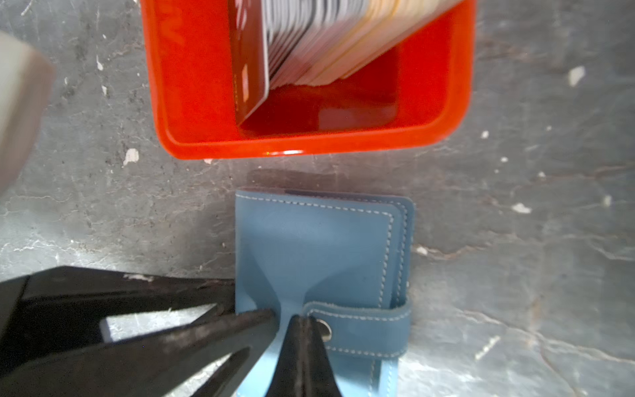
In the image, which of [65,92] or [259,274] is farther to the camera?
[65,92]

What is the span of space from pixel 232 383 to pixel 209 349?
27mm

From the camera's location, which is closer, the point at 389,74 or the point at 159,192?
the point at 389,74

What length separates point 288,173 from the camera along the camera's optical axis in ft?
0.36

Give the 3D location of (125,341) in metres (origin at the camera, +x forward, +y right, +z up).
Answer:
(0.062, -0.056, -0.039)

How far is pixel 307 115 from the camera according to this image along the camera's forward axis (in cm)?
10.4

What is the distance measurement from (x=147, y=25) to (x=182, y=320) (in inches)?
5.55

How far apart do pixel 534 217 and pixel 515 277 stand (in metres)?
0.02

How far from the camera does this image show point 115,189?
0.425 ft

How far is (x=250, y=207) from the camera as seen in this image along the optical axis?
9.9 cm

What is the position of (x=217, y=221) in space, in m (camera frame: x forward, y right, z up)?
(0.119, -0.055, -0.012)

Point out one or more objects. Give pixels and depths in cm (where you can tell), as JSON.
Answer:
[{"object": "card holder", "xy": [319, 247], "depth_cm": 9.6}, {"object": "orange tray", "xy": [309, 147]}, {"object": "desk", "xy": [516, 257], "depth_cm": 9.8}]

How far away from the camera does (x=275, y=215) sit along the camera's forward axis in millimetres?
98

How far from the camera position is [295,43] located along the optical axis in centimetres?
6.5

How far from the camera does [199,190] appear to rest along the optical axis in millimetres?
119

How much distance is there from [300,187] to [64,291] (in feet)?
0.31

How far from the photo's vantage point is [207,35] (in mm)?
90
